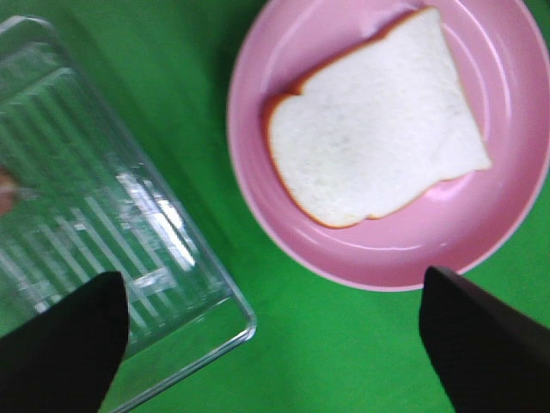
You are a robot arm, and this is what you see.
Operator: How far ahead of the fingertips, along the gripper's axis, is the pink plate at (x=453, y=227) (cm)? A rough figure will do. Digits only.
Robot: 17
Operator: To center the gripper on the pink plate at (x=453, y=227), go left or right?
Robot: right
